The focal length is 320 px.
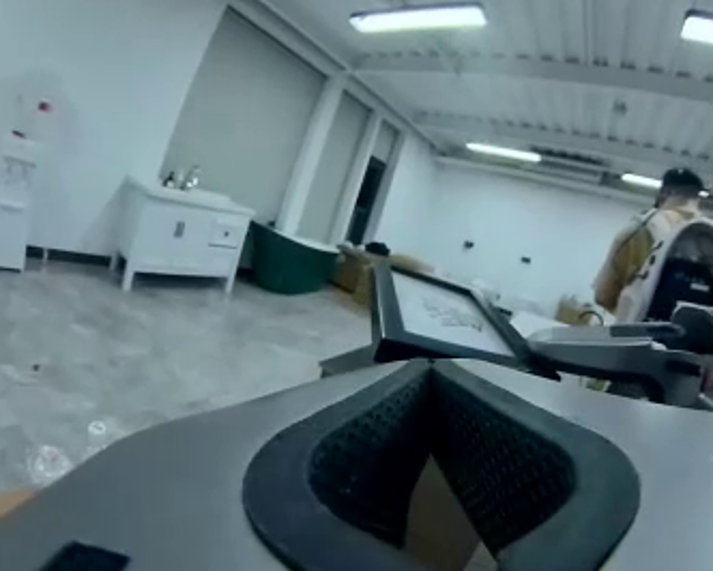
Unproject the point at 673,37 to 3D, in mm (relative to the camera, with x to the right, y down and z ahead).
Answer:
(2187, -1637, 1135)

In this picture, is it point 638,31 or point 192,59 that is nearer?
point 638,31

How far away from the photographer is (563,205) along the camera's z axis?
4.36 m

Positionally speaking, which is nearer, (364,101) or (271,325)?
(271,325)

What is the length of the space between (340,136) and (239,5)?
2.20 metres

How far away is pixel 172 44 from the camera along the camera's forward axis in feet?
7.17

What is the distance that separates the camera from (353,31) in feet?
9.16

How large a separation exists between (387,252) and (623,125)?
3.63 metres

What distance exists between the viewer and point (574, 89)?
2423 mm

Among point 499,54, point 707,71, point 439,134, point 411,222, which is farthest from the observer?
point 411,222

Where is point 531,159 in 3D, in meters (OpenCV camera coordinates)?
(2.648, -1.849, 4.183)

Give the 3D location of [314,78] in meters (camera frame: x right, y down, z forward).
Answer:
(-0.621, -2.528, 3.534)

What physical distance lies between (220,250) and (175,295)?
1.824 feet

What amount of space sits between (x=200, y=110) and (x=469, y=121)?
361.5cm

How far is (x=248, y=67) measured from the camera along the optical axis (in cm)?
286.4

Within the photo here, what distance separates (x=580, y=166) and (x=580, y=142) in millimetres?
668

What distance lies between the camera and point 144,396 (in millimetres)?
1517

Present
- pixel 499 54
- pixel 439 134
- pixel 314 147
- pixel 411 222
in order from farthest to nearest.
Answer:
pixel 411 222 → pixel 439 134 → pixel 314 147 → pixel 499 54

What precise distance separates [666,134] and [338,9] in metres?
4.00

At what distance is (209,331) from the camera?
2.36 meters

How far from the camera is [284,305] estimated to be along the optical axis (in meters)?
3.34

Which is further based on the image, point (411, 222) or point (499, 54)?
point (411, 222)

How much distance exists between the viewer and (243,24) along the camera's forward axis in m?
2.59
